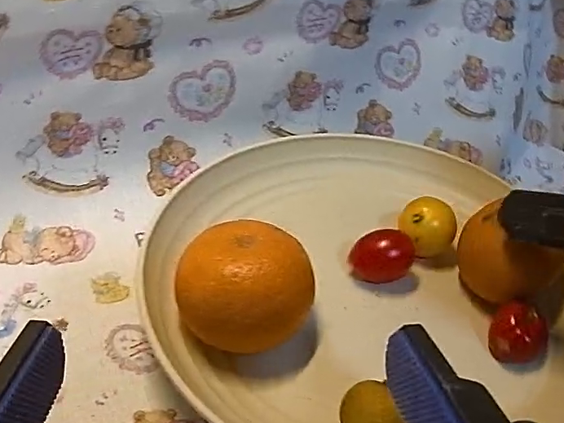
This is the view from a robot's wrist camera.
Does the width of the large orange fruit seen at x=244, y=281 exceed 30 mm? (Y/N)
=> Y
How far from the camera would you say the large orange fruit seen at x=244, y=281 is? A rough figure will do. Tell me briefly.
=> It's about 161 mm away.
For this image, determine the depth of the cream plate. A rough figure will do. Tell me briefly.
=> It's about 252 mm away.
